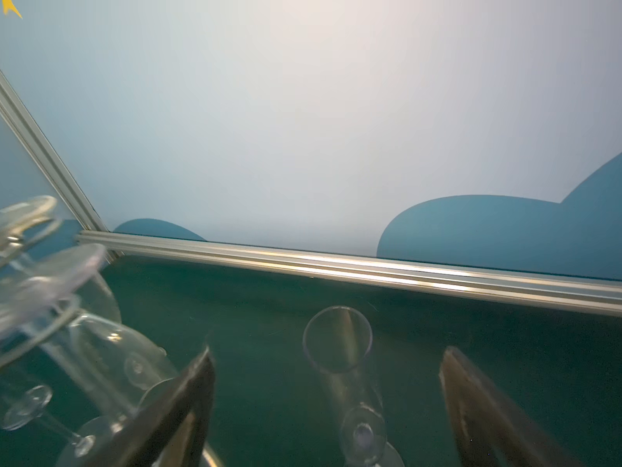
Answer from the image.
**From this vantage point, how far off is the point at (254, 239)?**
Approximately 58.2cm.

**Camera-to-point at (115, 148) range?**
Approximately 57.3cm.

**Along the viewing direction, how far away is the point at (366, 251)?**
Approximately 49.0cm.

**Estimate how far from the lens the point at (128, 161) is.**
Approximately 58.2cm.

